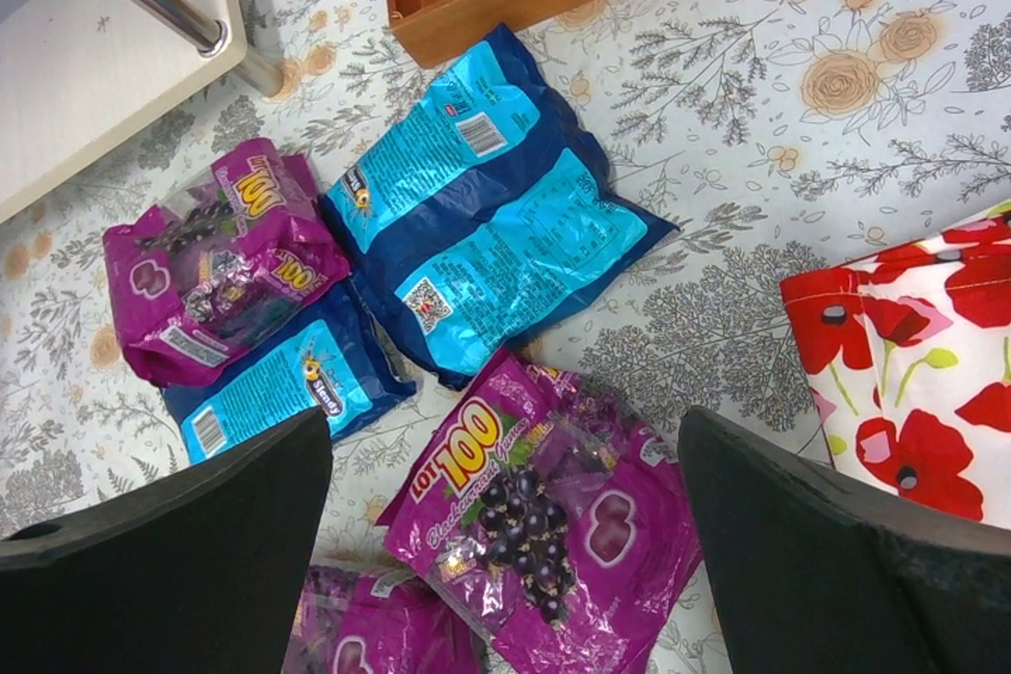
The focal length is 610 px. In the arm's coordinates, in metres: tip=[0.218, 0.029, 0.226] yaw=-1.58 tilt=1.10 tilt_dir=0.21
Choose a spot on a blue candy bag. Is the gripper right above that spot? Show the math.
Blue candy bag: pixel (486, 230)
Spot straight below the gripper: (641, 436)
Error right in the image ≈ -0.091 m
Error up in the image ≈ 0.127 m
Image right, in the arm's axes = (cos(yaw), sin(yaw)) = (cos(-1.58), sin(-1.58)) = (-0.009, -1.000)
Image up, in the arm's axes = (-sin(yaw), cos(yaw)) = (1.000, -0.009)
Move = error right · image right + error up · image up = -0.091 · (-0.009, -1.000) + 0.127 · (1.000, -0.009) = (0.128, 0.090) m
Target = tip + move = (0.218, 0.029) + (0.128, 0.090) = (0.346, 0.119) m
Length of the move = √(0.128² + 0.090²) = 0.156 m
Lined up (within 0.02 m)? 0.156 ≥ 0.02, so no
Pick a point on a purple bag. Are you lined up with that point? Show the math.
Purple bag: pixel (226, 259)
Spot straight below the gripper: (641, 436)
Error right in the image ≈ -0.243 m
Error up in the image ≈ 0.111 m
Image right, in the arm's axes = (cos(yaw), sin(yaw)) = (cos(-1.58), sin(-1.58)) = (-0.009, -1.000)
Image up, in the arm's axes = (-sin(yaw), cos(yaw)) = (1.000, -0.009)
Move = error right · image right + error up · image up = -0.243 · (-0.009, -1.000) + 0.111 · (1.000, -0.009) = (0.113, 0.242) m
Target = tip + move = (0.218, 0.029) + (0.113, 0.242) = (0.331, 0.271) m
Length of the move = √(0.113² + 0.242²) = 0.267 m
Lined up (within 0.02 m)? 0.267 ≥ 0.02, so no
